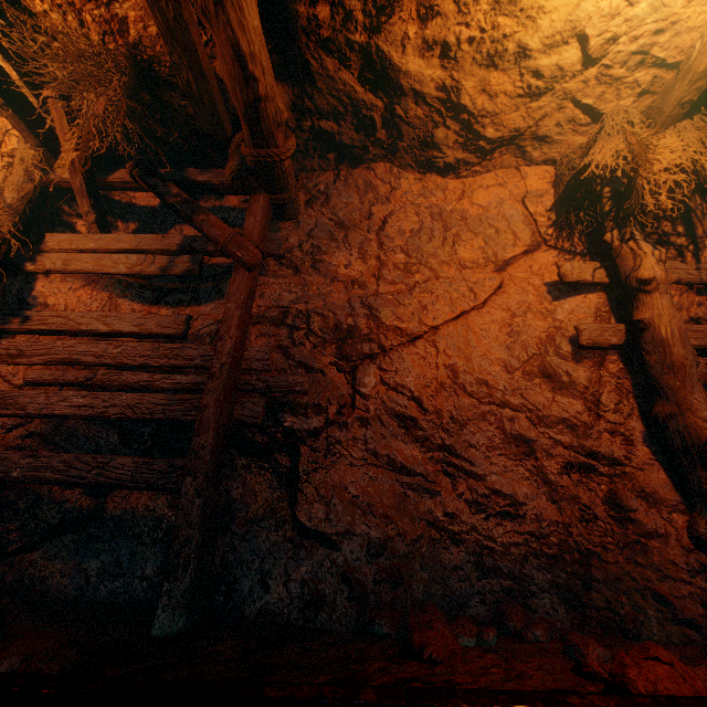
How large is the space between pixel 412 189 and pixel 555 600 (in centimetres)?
428

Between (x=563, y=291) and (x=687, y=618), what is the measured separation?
271cm

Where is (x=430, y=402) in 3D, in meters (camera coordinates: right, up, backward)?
(0.71, -0.45, -3.25)

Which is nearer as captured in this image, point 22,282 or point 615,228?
point 615,228

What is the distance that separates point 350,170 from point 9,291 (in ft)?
13.1

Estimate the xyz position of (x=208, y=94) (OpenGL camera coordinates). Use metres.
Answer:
(-1.34, 2.39, -3.27)

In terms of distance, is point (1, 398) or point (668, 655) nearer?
point (668, 655)

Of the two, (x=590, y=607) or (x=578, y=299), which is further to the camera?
(x=578, y=299)

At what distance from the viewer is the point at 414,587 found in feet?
8.82

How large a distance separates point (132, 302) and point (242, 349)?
5.72 feet

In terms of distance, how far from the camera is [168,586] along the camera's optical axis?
88.0 inches

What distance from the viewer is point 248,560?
105 inches

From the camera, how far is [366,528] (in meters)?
2.80

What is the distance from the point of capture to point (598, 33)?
9.96 feet

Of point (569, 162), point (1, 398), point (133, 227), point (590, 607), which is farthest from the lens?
point (133, 227)

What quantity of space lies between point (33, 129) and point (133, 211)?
43.1 inches

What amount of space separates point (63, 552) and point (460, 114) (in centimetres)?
545

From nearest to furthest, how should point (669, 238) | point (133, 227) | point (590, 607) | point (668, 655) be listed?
point (668, 655)
point (590, 607)
point (669, 238)
point (133, 227)

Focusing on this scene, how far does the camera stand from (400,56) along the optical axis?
3.17 metres

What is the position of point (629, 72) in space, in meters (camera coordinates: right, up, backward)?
(2.54, 2.60, -3.26)

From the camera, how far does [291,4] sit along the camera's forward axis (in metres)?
2.82

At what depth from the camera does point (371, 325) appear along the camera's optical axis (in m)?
3.60

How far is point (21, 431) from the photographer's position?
3123 millimetres
